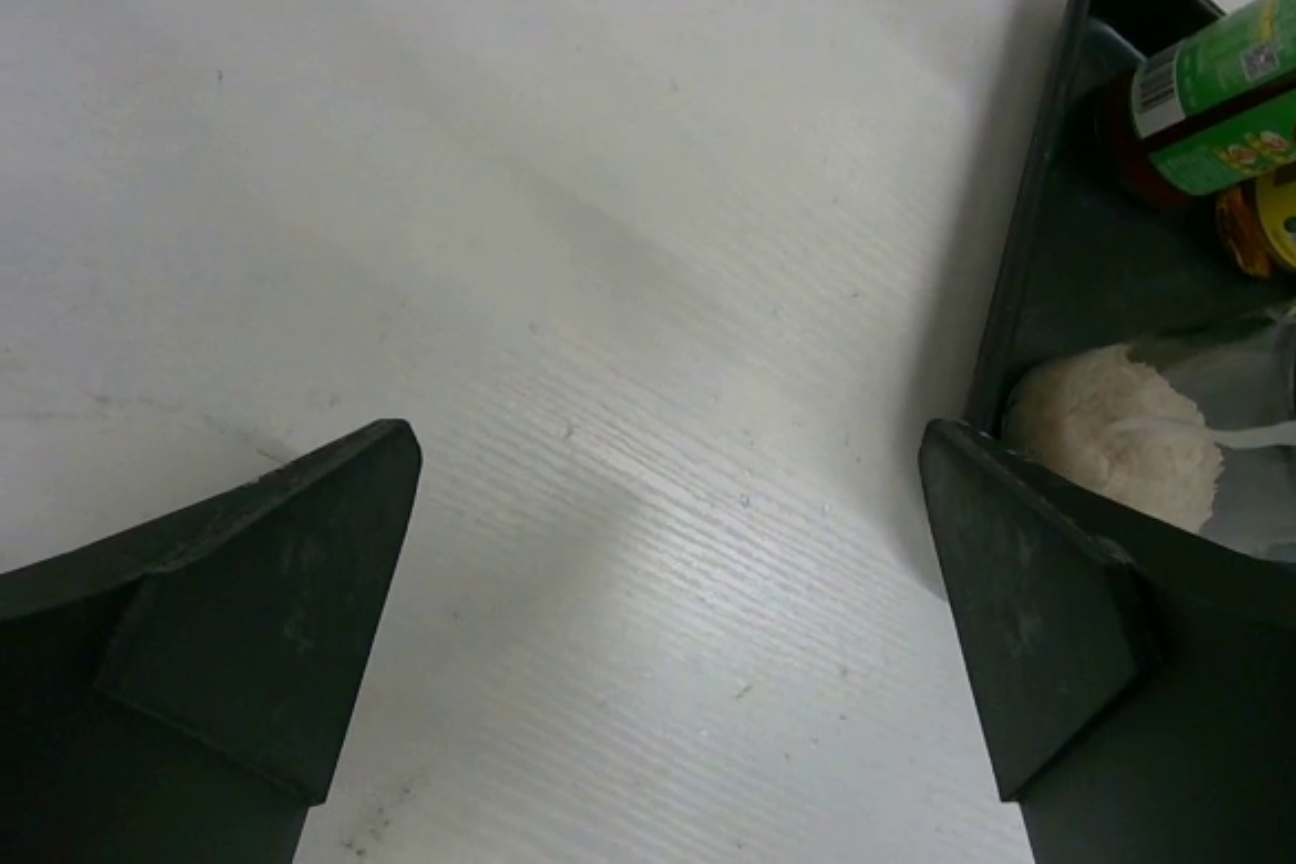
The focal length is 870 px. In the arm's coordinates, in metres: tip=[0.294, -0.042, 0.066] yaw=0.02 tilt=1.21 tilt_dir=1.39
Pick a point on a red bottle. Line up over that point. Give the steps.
Red bottle: at (1274, 67)
Where the gripper would land: (557, 478)
Gap right in the image ~ 0.191 m
Gap up in the image ~ 0.122 m
Image right, in the arm's axes = (cos(yaw), sin(yaw)) = (cos(0.02), sin(0.02)) = (1.000, 0.020)
Image up, in the arm's axes = (-sin(yaw), cos(yaw)) = (-0.020, 1.000)
Move = gap right * image right + gap up * image up = 0.191 * (1.000, 0.020) + 0.122 * (-0.020, 1.000) = (0.189, 0.126) m
Target = tip + move = (0.294, -0.042) + (0.189, 0.126) = (0.483, 0.084) m
Length of the move = sqrt(0.189**2 + 0.126**2) = 0.227 m
Lined up before the move (within 0.02 m)? 0.227 >= 0.02, so no
